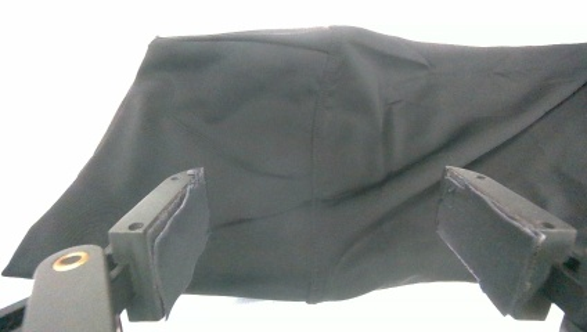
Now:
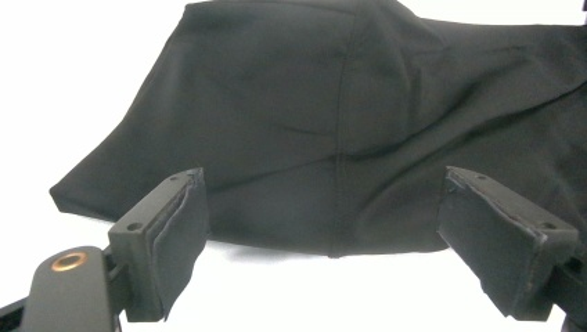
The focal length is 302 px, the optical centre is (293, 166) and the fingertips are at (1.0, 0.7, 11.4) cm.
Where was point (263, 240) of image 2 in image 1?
[240, 288]
